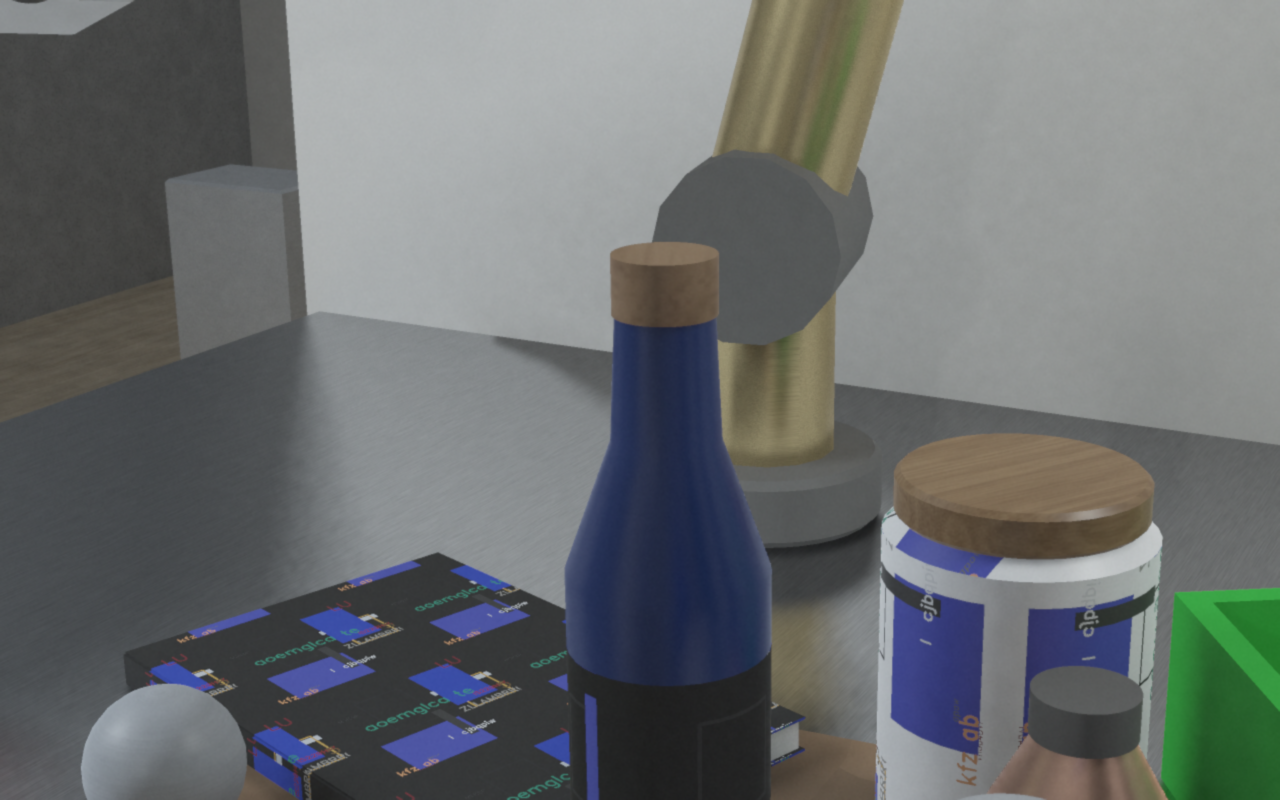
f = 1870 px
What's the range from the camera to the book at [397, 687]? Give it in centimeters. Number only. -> 75.0
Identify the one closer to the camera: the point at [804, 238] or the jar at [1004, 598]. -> jar at [1004, 598]
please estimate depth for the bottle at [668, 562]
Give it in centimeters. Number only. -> 51.3
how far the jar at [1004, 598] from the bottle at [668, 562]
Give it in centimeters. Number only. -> 11.6
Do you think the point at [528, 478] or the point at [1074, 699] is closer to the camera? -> point at [1074, 699]
